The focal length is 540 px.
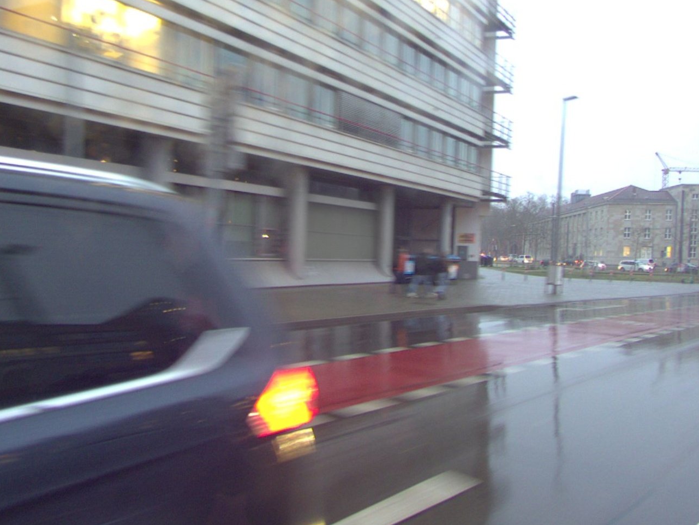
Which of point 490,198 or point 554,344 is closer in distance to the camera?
point 554,344

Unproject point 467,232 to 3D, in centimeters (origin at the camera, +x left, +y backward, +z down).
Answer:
(-740, -3509, -179)

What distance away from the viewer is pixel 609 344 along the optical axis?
410 inches

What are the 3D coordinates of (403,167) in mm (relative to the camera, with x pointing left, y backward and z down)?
(-2381, -23921, -3973)

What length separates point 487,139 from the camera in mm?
30686

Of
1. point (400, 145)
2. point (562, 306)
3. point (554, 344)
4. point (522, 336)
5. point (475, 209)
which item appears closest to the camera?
point (554, 344)

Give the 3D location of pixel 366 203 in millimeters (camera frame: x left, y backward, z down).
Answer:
(-790, -23747, -2463)

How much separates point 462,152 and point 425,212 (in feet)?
17.7

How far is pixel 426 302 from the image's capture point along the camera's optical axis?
16.8 meters

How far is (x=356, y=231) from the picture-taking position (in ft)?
77.3

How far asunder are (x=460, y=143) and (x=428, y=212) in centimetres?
720

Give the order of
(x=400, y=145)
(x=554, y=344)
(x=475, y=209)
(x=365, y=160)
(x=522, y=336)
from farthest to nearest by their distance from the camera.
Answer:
(x=475, y=209) > (x=400, y=145) > (x=365, y=160) > (x=522, y=336) > (x=554, y=344)

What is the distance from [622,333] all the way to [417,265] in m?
7.73

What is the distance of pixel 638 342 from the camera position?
1094 cm

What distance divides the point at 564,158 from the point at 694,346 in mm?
17190

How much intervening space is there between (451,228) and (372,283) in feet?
26.0

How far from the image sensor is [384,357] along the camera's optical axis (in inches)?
948

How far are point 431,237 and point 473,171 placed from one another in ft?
21.1

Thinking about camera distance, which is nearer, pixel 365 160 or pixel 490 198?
pixel 365 160

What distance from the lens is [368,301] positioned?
52.8 ft

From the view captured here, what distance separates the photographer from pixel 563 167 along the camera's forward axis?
85.4ft

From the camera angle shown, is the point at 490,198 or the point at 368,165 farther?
the point at 490,198

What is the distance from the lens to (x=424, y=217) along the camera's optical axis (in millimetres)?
35549
